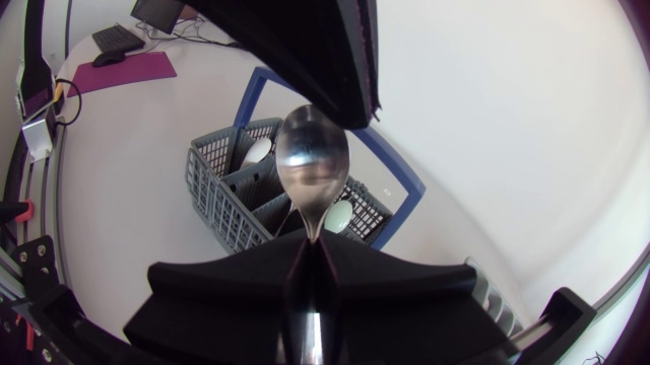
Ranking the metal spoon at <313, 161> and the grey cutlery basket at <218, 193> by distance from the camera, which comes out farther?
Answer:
grey cutlery basket
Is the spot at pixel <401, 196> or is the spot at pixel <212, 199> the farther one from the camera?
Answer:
spot at pixel <401, 196>
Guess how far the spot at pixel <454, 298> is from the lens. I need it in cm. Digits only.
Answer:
3.5
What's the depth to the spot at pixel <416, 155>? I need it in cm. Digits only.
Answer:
73.1
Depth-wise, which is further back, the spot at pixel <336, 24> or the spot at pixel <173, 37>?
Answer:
spot at pixel <173, 37>
